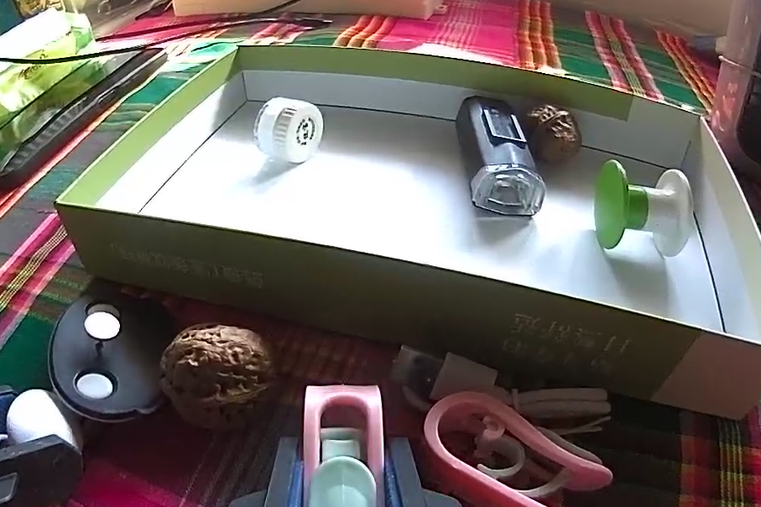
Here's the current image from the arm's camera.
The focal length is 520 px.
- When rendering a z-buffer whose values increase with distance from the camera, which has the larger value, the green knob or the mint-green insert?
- the green knob
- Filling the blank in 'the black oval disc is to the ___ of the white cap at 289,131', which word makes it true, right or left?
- left
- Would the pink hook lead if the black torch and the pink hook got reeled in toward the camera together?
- yes
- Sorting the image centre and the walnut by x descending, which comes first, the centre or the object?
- the centre
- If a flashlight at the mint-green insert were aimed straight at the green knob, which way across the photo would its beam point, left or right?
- right
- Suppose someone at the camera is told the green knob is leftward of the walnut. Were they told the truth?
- no
